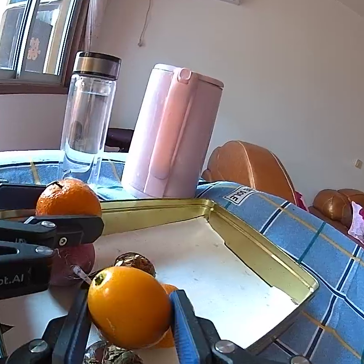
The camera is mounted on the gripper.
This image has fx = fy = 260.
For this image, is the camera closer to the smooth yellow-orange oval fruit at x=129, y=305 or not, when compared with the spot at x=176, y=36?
yes
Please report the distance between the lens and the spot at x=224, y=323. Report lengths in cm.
Close to 20.6 cm.
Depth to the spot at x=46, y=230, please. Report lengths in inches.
4.2 in from the camera.
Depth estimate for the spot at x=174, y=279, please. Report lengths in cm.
The depth is 24.5 cm.
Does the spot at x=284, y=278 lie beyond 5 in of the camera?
yes
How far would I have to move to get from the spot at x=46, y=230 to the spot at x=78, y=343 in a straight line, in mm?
Looks like 58 mm.
